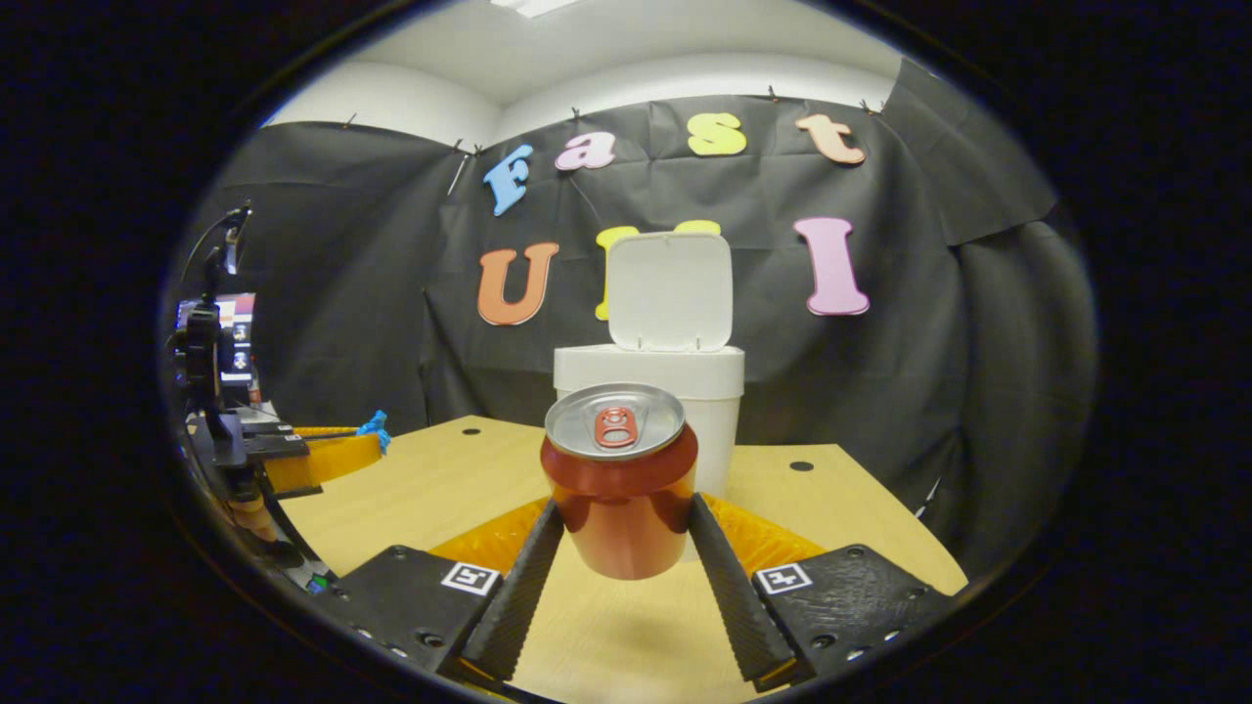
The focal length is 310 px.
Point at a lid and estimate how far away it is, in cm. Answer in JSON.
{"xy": [667, 270], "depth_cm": 44.7}
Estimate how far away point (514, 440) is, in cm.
77.1
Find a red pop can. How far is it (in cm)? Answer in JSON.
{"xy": [619, 448], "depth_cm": 10.3}
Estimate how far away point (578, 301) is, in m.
0.859
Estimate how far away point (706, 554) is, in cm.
10.1
